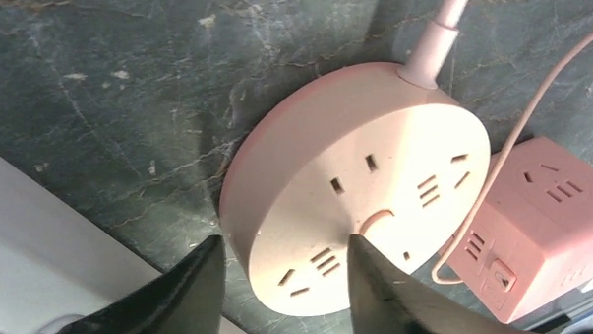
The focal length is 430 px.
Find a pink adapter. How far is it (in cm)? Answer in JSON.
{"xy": [554, 222], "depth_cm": 17.5}
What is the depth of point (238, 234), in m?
0.141
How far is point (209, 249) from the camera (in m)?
0.123
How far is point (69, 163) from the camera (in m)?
0.119
